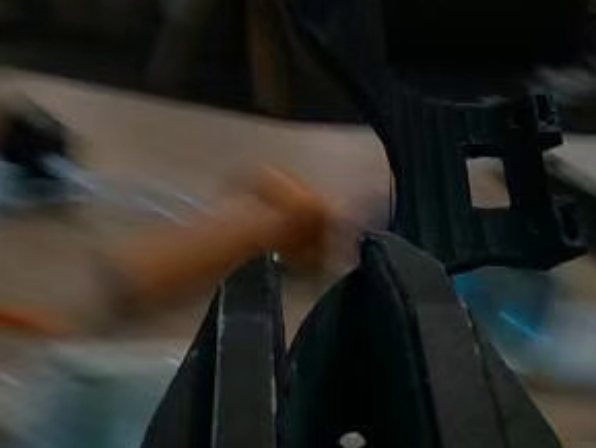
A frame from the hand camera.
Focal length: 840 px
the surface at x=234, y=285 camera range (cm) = 9.5
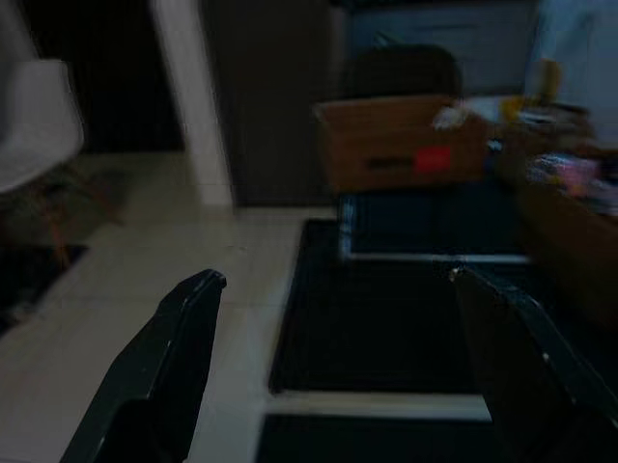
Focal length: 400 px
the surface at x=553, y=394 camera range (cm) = 7.0
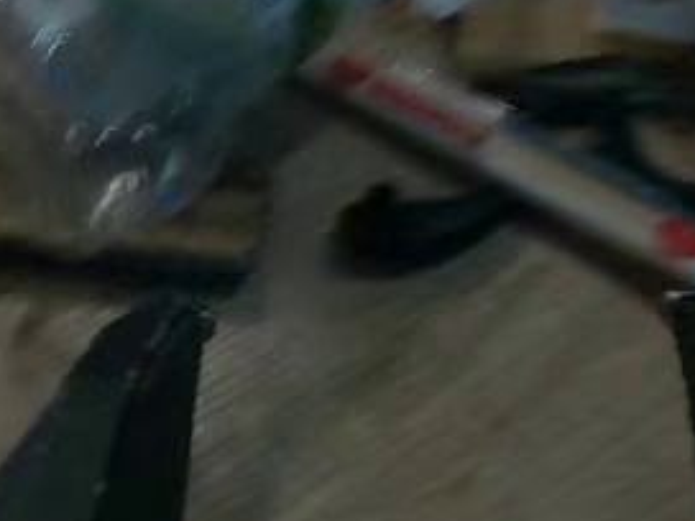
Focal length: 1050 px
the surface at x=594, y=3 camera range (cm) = 31.3
